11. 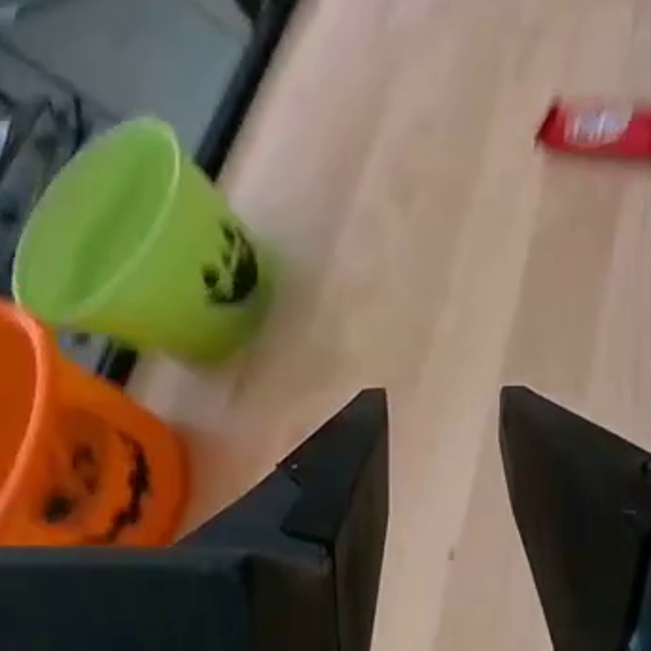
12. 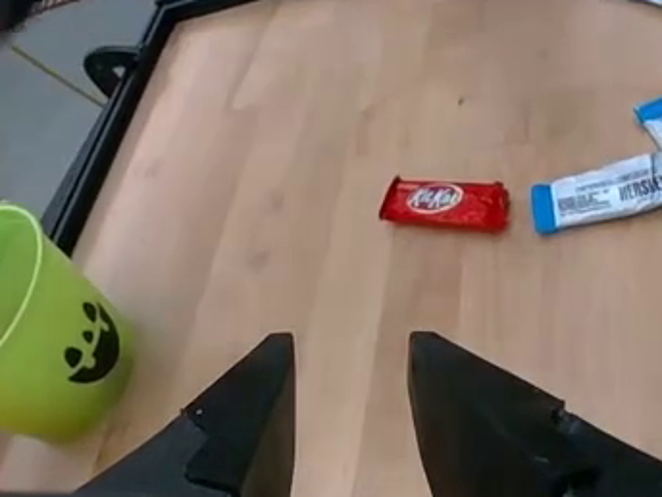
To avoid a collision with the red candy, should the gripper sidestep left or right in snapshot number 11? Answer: left
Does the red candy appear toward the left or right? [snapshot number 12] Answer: right
